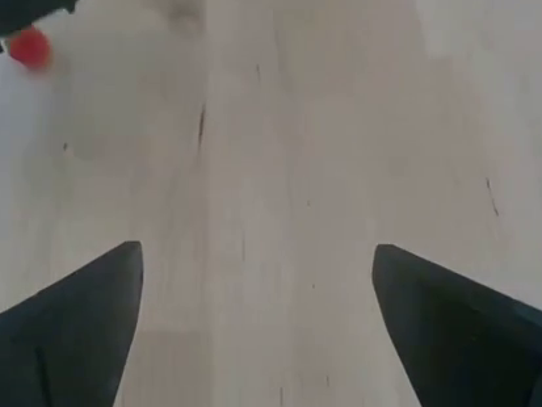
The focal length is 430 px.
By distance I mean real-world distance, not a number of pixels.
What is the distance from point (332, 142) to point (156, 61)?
5.05 inches

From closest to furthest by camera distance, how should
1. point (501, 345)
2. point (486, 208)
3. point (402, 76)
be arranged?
point (501, 345)
point (486, 208)
point (402, 76)

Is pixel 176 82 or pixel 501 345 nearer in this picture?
pixel 501 345

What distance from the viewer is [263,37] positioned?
0.285 meters

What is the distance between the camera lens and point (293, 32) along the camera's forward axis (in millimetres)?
287

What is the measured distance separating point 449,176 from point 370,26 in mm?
112

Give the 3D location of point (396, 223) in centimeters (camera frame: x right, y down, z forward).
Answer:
(6.9, 1.1, 24.7)

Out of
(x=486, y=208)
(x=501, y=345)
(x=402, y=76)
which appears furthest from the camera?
(x=402, y=76)

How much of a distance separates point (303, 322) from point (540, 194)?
5.91 inches

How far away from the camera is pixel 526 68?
0.280 meters

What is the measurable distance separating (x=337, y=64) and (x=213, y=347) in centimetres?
18.8

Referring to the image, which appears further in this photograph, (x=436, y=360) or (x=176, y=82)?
(x=176, y=82)

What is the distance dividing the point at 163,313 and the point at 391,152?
0.160 m

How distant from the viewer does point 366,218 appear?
0.812 feet

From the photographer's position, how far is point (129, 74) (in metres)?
0.274

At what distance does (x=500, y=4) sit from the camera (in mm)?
295

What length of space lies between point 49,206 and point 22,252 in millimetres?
31

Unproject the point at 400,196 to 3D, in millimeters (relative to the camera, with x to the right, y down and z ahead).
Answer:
(73, -4, 252)

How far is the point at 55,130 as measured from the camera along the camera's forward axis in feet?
0.854

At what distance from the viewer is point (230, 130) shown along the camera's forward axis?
26.3 cm

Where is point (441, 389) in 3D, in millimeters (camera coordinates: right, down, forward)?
(32, 35, 84)

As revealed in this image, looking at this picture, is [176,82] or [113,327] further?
[176,82]

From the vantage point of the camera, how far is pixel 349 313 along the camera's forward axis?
23.1 cm
